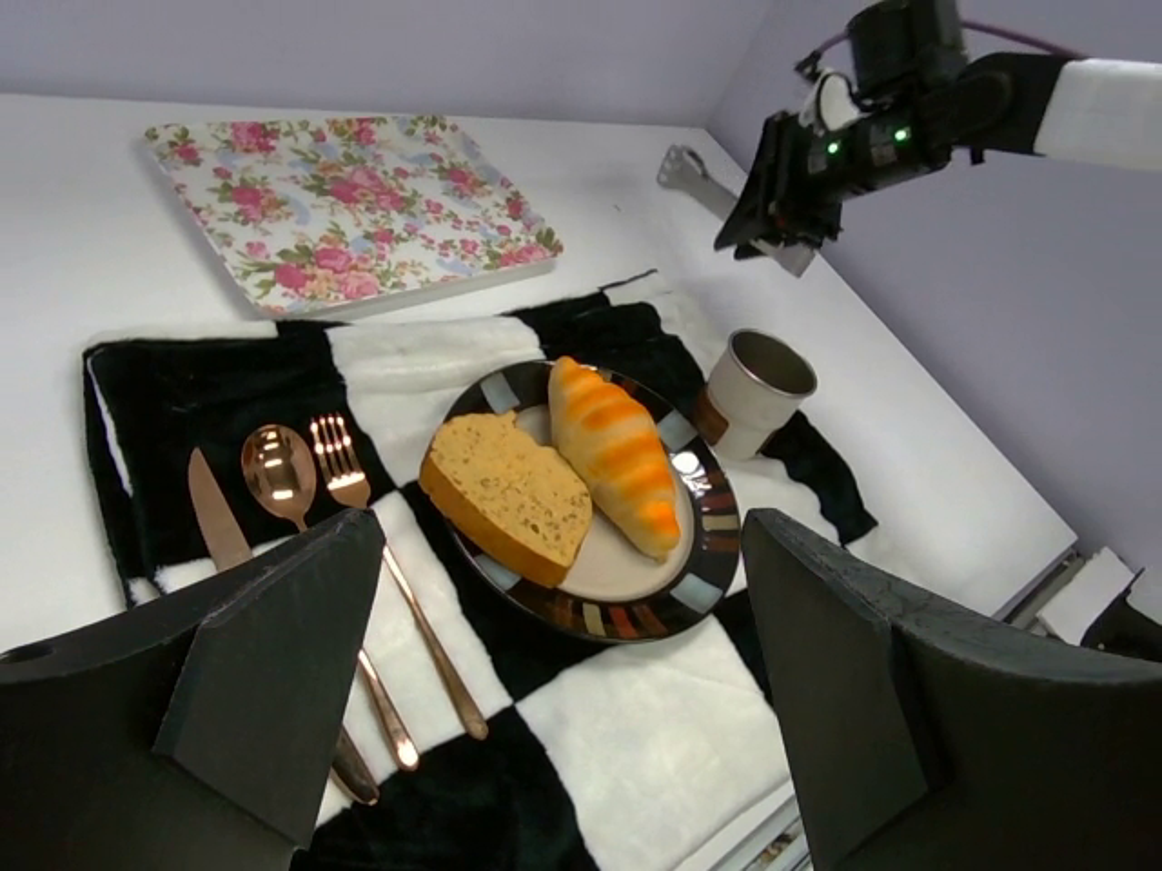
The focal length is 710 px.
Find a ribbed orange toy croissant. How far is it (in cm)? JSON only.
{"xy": [603, 430], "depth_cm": 47.1}
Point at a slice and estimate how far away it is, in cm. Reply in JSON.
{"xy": [505, 490], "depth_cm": 42.9}
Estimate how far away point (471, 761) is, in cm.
36.5
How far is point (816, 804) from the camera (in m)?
0.104
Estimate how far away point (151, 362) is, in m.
0.416
